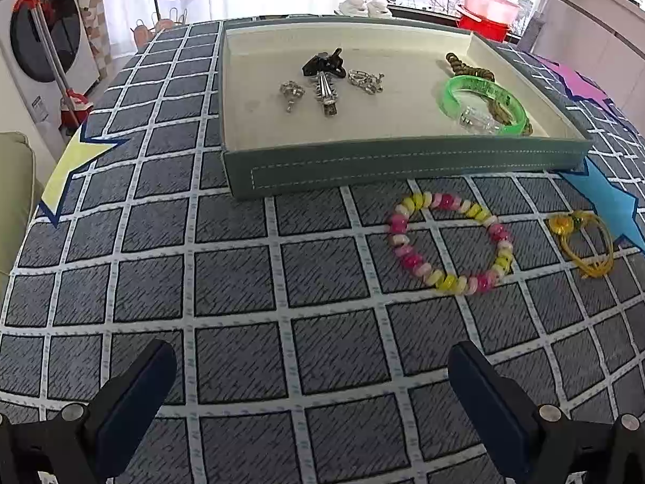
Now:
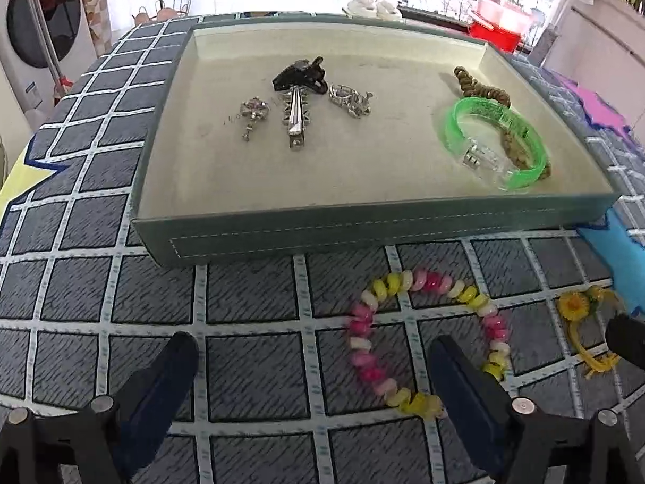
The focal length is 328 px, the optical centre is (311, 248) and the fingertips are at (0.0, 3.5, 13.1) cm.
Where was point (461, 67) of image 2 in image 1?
[452, 53]
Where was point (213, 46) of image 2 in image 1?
[245, 43]
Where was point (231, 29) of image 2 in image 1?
[257, 29]
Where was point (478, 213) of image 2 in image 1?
[475, 151]
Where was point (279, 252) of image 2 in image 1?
[330, 183]
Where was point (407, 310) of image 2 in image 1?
[430, 221]
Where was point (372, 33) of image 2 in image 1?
[375, 29]
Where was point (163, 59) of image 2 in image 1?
[197, 56]
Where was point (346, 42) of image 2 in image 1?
[354, 38]
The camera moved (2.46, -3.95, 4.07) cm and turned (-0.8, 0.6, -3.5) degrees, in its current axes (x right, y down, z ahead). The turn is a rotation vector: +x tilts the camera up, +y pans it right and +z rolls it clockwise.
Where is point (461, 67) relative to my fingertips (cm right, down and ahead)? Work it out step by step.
Match in image 1: (452, 53)
Lens distortion: too large to triangulate
Depth ≈ 22.7 cm
Right of the camera ≈ 12.7 cm
Down from the camera ≈ -15.3 cm
Offset = (right, down, depth) − fingertips = (12.7, -15.3, 22.7) − (0.0, 3.5, 13.1) = (12.7, -18.8, 9.6) cm
Between the fingers? no
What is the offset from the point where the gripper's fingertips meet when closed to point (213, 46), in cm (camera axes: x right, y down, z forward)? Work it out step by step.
Match in image 1: (245, 43)
Lens distortion: too large to triangulate
Depth ≈ 22.8 cm
Right of the camera ≈ -8.1 cm
Down from the camera ≈ -16.8 cm
Offset = (right, down, depth) − fingertips = (-8.1, -16.8, 22.8) − (0.0, 3.5, 13.1) = (-8.1, -20.3, 9.7) cm
Between the fingers? no
